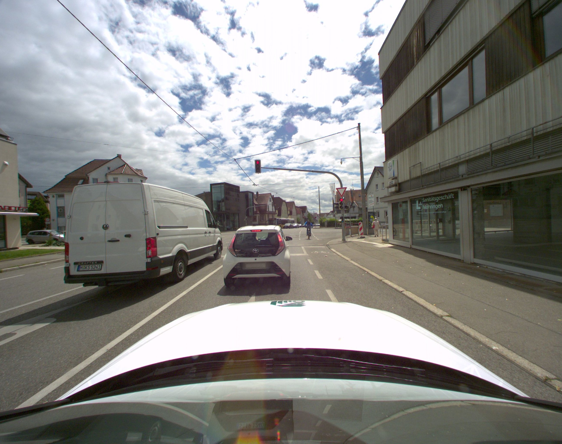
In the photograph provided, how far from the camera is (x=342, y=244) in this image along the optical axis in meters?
13.1

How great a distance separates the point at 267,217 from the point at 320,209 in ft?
52.9

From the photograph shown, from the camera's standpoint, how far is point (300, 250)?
11197 millimetres

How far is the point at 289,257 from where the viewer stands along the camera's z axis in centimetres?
498

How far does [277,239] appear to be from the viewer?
5.05 meters

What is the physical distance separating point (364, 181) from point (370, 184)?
27.8 metres

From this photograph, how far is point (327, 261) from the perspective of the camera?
27.1 ft

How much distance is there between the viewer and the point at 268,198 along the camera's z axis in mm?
64279

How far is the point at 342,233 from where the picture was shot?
27.3 metres

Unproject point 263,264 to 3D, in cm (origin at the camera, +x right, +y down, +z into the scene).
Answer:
(-50, 99, 481)

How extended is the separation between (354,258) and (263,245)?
4.94 meters

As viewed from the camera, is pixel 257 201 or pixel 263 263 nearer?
pixel 263 263

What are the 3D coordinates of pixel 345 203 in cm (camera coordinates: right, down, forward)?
(2250, -623, 7861)

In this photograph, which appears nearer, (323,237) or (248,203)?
(323,237)

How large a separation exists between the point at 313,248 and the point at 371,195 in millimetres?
41138

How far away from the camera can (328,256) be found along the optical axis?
31.0 ft

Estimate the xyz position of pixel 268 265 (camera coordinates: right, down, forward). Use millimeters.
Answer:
(-389, 1016, 4836)

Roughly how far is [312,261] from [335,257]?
5.08ft

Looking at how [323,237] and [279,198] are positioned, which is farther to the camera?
[279,198]

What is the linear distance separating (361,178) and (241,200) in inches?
1272

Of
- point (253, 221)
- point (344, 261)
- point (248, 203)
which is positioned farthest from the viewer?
point (253, 221)

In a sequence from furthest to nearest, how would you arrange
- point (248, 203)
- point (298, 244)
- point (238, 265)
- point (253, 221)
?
point (253, 221), point (248, 203), point (298, 244), point (238, 265)

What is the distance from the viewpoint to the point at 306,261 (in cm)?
783
